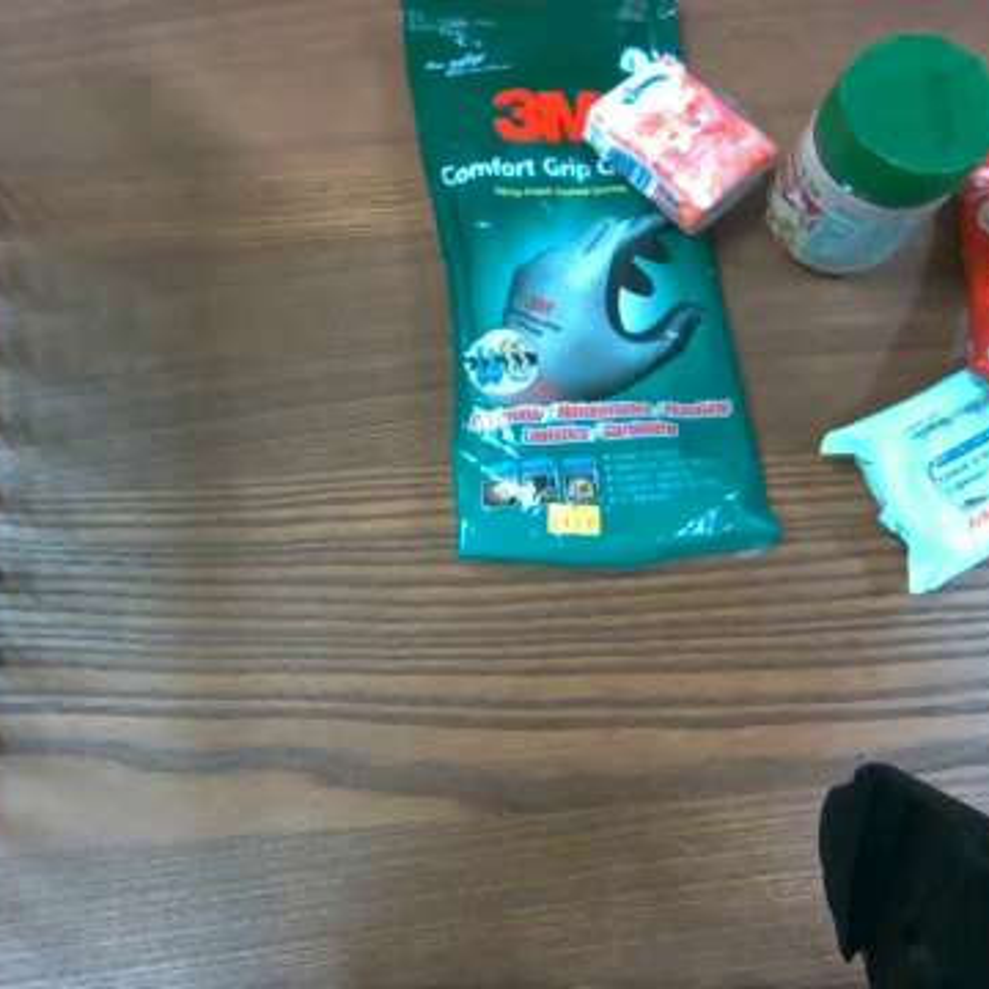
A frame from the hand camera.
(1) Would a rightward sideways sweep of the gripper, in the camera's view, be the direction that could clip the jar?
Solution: Yes.
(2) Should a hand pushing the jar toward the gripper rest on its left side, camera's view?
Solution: No.
